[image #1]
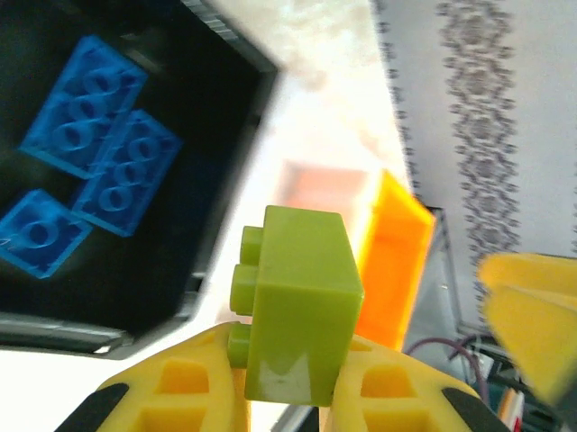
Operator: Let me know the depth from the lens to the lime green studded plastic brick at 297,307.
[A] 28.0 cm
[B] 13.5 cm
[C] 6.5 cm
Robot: [C]
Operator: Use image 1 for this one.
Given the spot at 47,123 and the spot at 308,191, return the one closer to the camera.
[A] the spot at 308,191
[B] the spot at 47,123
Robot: [B]
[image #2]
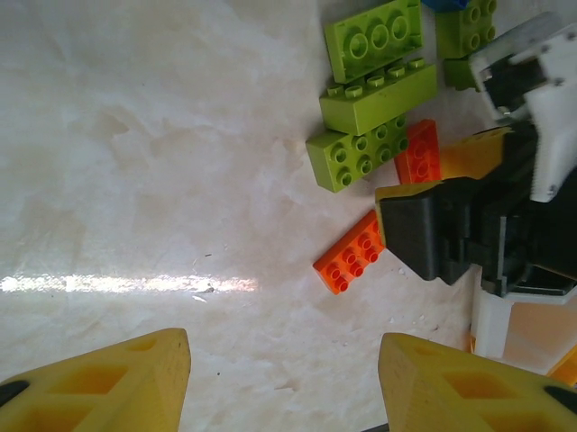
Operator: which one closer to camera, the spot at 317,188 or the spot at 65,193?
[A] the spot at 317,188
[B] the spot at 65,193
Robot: [B]
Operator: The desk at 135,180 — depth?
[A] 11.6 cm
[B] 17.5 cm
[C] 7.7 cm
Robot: [B]
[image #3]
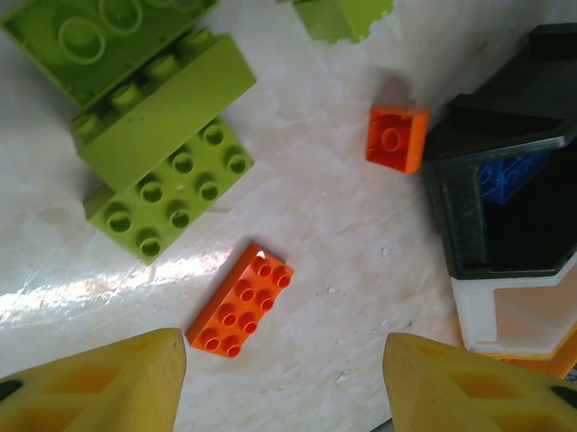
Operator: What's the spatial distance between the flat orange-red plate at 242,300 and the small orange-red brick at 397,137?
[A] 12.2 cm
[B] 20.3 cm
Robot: [A]
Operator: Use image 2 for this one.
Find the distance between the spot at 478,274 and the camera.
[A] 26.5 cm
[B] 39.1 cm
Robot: [B]
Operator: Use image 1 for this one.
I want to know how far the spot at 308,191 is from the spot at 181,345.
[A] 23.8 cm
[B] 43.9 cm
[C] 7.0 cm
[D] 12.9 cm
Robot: [A]
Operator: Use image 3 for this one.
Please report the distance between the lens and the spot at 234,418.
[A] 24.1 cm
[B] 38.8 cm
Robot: [A]
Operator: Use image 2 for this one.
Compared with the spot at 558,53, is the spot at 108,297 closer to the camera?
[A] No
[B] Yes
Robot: [A]
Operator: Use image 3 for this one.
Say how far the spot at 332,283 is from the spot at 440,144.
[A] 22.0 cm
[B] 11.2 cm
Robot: [B]
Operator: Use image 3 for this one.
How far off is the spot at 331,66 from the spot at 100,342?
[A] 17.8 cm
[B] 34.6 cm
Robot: [A]
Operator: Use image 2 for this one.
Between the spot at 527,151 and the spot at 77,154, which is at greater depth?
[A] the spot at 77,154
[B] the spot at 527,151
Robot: [B]
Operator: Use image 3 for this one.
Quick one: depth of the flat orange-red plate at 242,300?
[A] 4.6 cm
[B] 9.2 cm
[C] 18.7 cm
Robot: [C]
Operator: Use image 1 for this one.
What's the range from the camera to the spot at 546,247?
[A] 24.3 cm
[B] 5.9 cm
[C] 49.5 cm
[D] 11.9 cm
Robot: [C]
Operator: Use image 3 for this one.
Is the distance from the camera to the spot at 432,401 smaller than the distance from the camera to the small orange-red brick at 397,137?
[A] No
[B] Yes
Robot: [B]
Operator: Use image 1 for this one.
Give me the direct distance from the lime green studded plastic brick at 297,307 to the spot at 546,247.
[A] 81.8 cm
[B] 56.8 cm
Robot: [B]
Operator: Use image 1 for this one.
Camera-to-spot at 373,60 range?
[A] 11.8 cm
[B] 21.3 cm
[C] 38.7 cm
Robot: [C]
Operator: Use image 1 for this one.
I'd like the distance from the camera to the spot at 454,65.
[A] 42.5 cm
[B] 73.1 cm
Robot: [A]
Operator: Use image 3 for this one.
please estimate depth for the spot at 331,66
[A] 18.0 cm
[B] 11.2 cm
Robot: [A]
